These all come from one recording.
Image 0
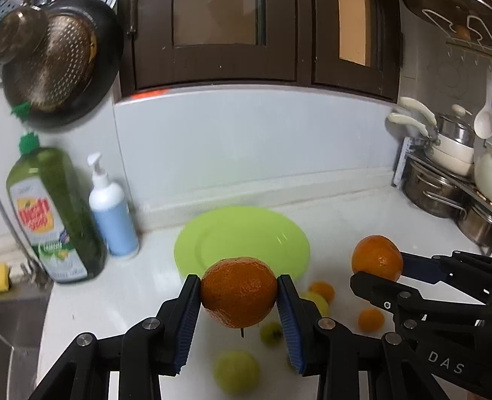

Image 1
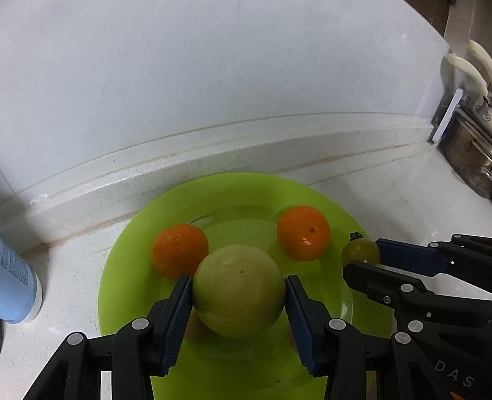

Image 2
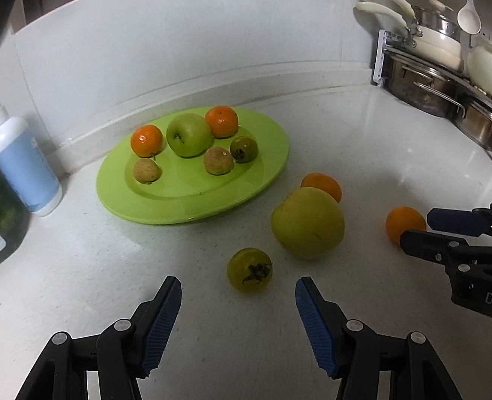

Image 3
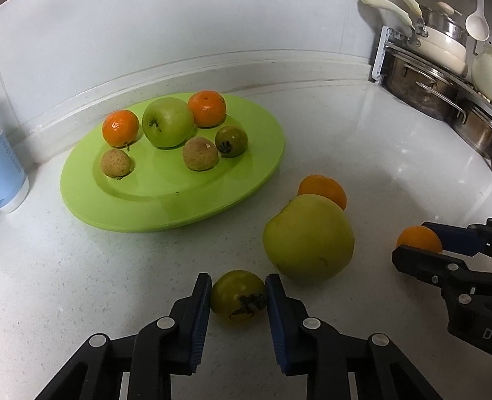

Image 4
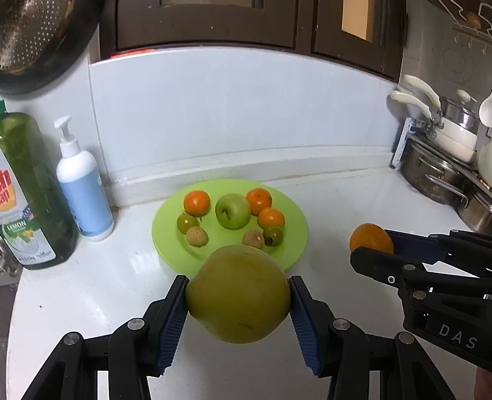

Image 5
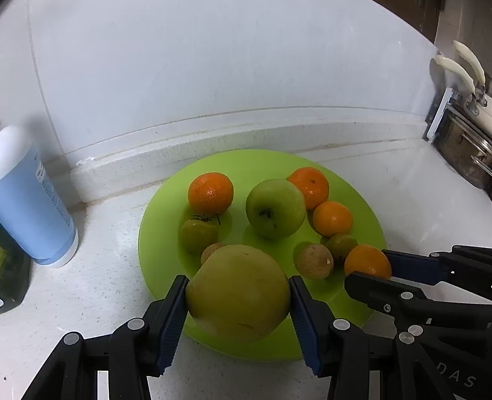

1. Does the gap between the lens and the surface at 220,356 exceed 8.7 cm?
yes
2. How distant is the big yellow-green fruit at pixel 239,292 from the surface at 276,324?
2.6 cm
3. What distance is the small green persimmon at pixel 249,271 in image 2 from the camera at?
13.3 cm
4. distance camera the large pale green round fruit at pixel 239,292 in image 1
9.2 cm
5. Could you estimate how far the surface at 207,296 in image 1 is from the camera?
9.5 cm
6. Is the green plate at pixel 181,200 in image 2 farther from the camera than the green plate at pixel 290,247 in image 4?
no
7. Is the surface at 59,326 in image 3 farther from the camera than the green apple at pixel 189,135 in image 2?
no
